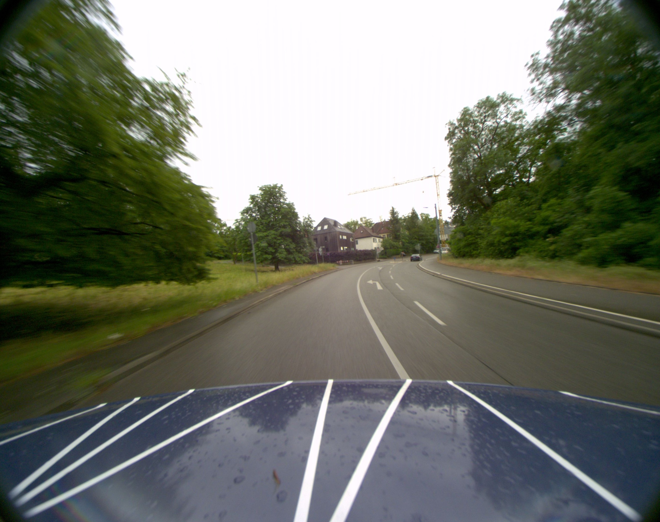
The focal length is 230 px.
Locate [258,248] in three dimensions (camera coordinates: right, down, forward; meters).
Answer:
(-9.61, -1.94, 30.39)

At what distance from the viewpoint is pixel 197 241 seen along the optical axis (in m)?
7.54

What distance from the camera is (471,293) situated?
10.3 meters

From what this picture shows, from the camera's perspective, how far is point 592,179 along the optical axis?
1864cm

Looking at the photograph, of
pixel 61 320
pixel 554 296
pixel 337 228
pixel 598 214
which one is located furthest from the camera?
pixel 337 228

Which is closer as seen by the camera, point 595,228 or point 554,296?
point 554,296

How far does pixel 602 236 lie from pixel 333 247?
45.9m

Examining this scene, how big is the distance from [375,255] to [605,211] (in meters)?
48.3

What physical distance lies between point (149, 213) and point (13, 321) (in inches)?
275

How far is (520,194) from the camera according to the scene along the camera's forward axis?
23213 millimetres

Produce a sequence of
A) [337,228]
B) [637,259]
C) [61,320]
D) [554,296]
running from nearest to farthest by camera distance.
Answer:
[554,296]
[61,320]
[637,259]
[337,228]

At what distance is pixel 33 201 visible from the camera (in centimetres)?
577

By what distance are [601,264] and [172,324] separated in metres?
17.1

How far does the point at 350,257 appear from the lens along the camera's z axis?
4902cm

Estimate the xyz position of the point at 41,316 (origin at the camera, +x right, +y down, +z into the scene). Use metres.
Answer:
(-11.26, 2.05, 9.01)

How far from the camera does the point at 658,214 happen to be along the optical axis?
31.2 ft

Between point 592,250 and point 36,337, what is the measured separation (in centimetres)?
2198

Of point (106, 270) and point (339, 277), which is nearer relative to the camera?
point (106, 270)

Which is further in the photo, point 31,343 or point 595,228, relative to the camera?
point 595,228

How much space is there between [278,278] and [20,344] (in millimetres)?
10674

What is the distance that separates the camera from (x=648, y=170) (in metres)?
12.2

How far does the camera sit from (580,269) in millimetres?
10358

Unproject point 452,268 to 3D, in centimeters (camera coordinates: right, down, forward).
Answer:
(1178, 45, 2253)
